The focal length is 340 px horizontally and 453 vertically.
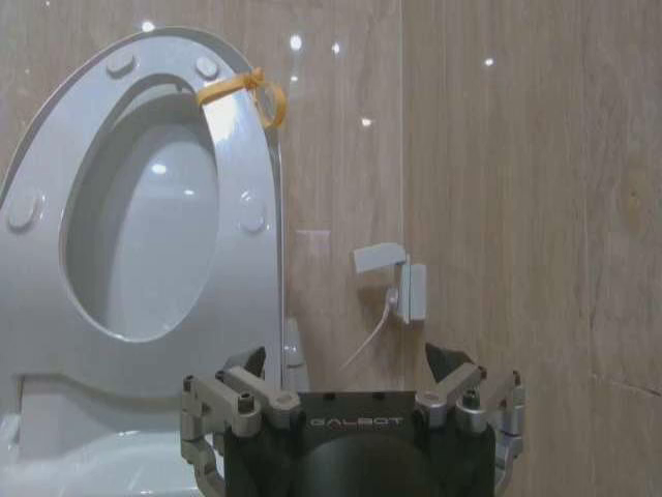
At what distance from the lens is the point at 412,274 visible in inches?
27.97

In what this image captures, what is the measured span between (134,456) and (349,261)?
0.46 meters

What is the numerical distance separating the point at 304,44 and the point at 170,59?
342mm

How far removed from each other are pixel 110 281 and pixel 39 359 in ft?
0.36

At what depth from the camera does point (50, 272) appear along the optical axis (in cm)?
42.0

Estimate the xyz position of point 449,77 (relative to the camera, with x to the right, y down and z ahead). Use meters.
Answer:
(0.184, -0.213, 0.534)

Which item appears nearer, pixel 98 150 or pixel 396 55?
pixel 98 150

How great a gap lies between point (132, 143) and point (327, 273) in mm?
391

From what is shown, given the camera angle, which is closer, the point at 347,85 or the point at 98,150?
the point at 98,150

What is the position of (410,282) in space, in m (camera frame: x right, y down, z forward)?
(0.161, 0.045, 0.711)

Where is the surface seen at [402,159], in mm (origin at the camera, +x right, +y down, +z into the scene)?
(153, -158, 747)

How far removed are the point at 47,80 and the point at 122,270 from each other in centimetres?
47.3

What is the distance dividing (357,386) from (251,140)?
1.418 ft

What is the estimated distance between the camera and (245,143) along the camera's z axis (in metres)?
0.48

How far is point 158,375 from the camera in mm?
446

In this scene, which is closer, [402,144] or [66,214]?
[66,214]

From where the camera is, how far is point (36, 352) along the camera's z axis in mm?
427

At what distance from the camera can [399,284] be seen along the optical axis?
725mm

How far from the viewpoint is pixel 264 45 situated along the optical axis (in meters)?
0.76

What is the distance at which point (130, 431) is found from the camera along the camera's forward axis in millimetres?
467

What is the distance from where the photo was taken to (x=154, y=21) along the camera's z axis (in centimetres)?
74.5
